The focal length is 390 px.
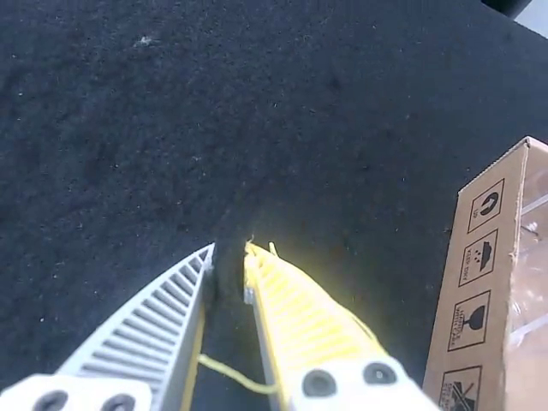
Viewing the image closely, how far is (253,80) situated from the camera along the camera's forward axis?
238mm

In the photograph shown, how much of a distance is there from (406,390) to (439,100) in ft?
0.78

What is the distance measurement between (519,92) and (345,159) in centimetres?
16.6

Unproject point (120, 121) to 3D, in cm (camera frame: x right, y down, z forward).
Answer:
(-7.5, -4.1, 20.4)

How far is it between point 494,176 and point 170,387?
0.18 metres

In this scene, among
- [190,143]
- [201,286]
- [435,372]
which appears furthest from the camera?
[190,143]

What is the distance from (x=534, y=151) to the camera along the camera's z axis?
0.591ft

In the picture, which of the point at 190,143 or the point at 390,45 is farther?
the point at 390,45

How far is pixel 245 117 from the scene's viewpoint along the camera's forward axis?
0.22m

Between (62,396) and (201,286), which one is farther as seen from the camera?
(201,286)

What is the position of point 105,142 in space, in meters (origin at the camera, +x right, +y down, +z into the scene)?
(-0.080, -0.029, 0.196)

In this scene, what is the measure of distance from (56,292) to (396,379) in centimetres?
13.7

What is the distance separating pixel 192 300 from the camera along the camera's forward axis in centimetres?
10.7

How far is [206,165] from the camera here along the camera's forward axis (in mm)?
201

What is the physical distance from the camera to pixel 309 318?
9.9 cm

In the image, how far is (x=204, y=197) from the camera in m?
0.19

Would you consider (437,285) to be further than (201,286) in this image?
Yes

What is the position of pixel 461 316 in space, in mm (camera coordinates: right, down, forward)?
(82, 48, 163)

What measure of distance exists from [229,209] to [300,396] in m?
0.13

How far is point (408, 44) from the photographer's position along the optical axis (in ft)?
0.95

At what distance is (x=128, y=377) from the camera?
0.08 metres

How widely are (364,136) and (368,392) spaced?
183 millimetres

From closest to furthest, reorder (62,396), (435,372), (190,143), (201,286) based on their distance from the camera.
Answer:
(62,396) < (201,286) < (435,372) < (190,143)
